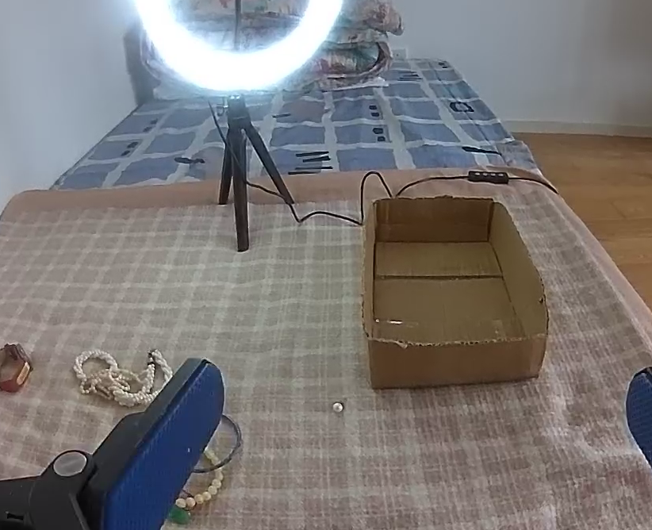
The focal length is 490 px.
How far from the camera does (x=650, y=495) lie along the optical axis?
305 millimetres

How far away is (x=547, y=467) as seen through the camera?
0.350 m

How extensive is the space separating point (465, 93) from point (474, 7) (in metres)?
0.583

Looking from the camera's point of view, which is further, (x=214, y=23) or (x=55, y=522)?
(x=214, y=23)

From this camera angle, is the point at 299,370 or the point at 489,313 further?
the point at 489,313

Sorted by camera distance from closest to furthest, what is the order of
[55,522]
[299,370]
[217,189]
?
[55,522]
[299,370]
[217,189]

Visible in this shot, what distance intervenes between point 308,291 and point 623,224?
113.1 cm

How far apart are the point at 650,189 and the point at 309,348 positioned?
1516 millimetres

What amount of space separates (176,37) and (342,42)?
0.809 meters

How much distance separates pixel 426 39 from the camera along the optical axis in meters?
1.691

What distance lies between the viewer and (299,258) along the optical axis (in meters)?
0.632

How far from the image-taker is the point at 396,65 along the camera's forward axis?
1631mm

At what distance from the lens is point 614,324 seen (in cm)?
46.9

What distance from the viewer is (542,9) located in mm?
1578

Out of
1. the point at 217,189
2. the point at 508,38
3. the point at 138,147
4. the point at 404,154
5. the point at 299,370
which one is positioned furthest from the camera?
the point at 508,38

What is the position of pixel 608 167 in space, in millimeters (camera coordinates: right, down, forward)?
(1056, -361, 1593)

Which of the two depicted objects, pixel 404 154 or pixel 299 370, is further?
pixel 404 154

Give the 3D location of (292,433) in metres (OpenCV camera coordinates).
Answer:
(-0.033, 0.147, 0.413)

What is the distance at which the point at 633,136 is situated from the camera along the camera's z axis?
1.837 meters

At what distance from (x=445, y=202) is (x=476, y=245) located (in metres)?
0.070

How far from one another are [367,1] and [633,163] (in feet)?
4.030

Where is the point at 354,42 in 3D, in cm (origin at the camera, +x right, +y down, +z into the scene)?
(6.4, -61.4, 126.1)

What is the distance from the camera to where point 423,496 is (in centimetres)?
35.2
